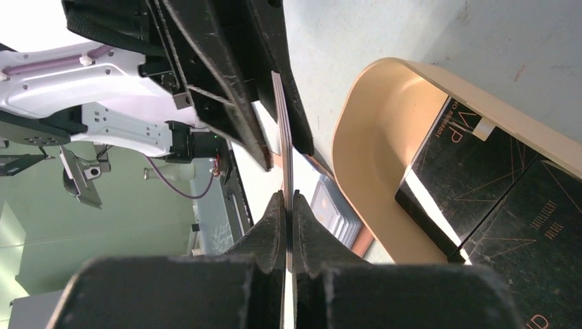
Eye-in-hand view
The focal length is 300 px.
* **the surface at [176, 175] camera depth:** 1.074 meters
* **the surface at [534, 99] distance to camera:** 0.148 meters
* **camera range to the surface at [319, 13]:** 0.318 meters
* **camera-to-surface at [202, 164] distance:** 0.940 meters
